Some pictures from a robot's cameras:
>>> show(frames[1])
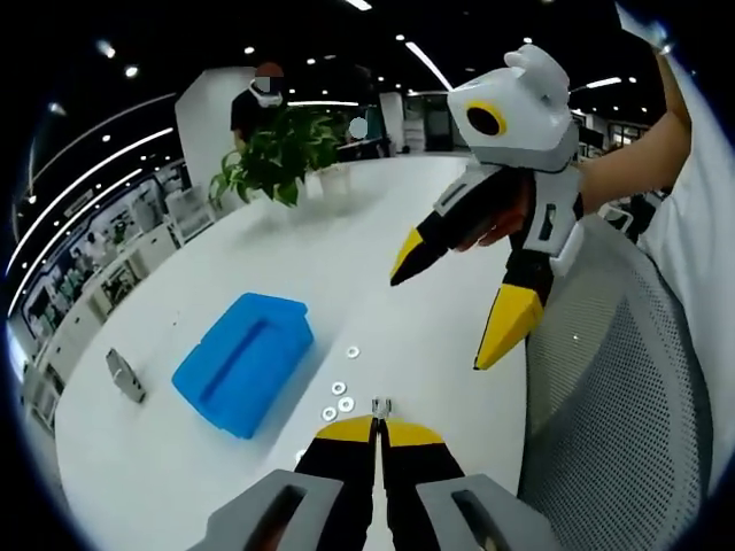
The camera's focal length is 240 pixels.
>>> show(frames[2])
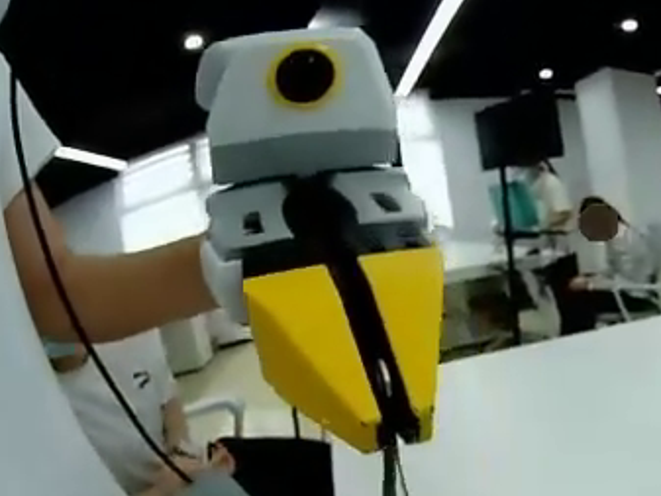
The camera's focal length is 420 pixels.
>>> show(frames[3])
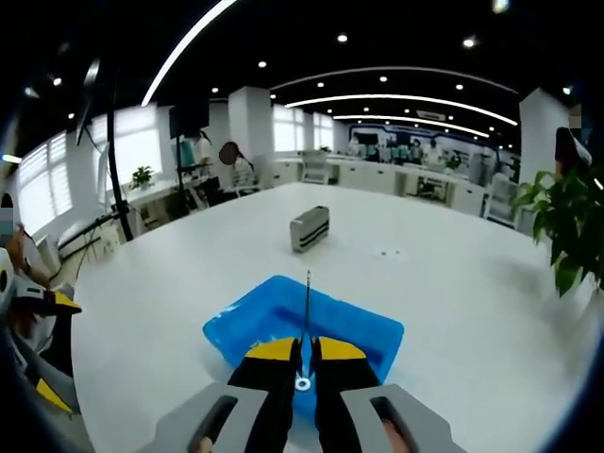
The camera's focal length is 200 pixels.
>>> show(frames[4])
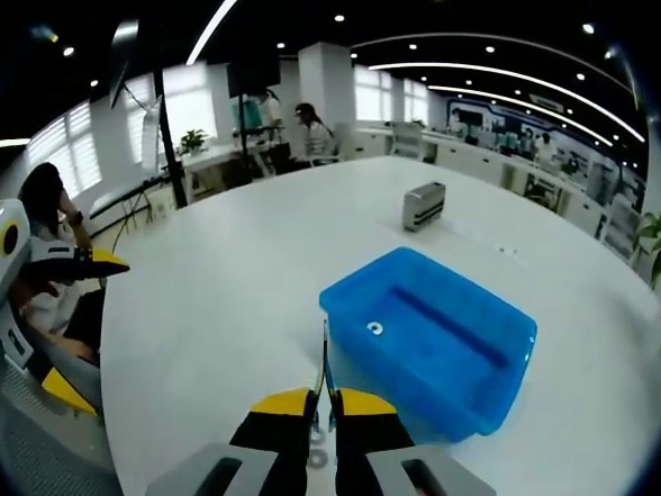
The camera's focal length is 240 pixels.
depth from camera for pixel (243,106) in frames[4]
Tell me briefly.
The depth of pixel (243,106) in frames[4] is 144.9 cm.
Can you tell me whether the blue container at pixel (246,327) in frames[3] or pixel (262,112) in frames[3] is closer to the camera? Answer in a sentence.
When the blue container at pixel (246,327) in frames[3] and pixel (262,112) in frames[3] are compared by distance to the camera, the closer is the blue container at pixel (246,327) in frames[3].
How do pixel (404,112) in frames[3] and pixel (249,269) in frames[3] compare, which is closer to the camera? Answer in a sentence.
Of pixel (249,269) in frames[3] and pixel (404,112) in frames[3], the one nearer the lens is pixel (249,269) in frames[3].
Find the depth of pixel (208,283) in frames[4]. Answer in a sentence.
Relative to the camera, pixel (208,283) in frames[4] sits at a depth of 28.6 cm.
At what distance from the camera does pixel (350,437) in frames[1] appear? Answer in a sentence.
Pixel (350,437) in frames[1] lies at roughly 8.2 cm from the camera.
